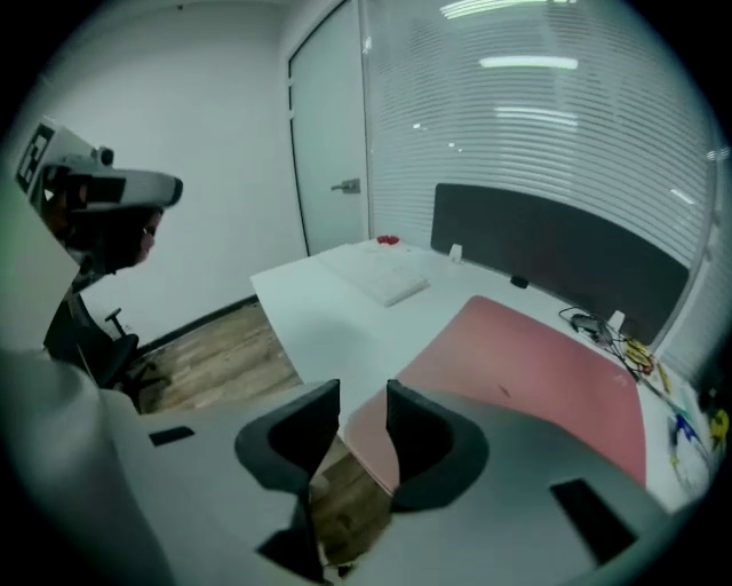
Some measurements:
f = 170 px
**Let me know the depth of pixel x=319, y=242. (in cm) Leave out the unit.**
135.1

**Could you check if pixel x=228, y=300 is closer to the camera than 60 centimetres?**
Nope.

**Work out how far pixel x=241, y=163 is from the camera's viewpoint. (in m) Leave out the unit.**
1.004

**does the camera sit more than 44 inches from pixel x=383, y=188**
Nope.

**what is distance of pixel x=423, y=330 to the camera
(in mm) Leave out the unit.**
283

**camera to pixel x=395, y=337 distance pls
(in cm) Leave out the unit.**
27.3

